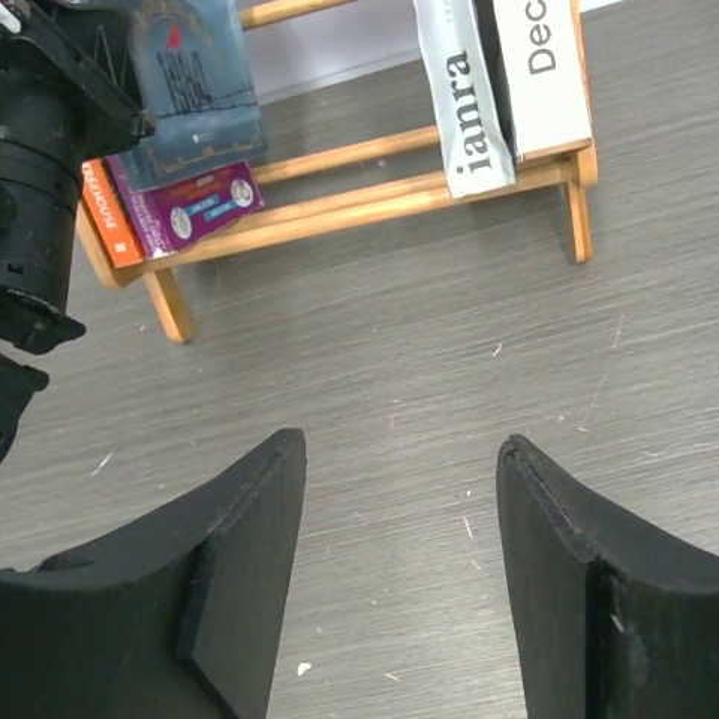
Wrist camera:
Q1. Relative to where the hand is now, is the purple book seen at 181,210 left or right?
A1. left

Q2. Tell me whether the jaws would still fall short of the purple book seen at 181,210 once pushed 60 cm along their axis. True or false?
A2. False

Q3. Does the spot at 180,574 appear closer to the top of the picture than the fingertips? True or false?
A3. False

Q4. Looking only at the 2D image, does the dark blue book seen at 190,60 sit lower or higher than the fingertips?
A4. Higher

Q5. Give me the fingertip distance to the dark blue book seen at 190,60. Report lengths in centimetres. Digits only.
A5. 40.1

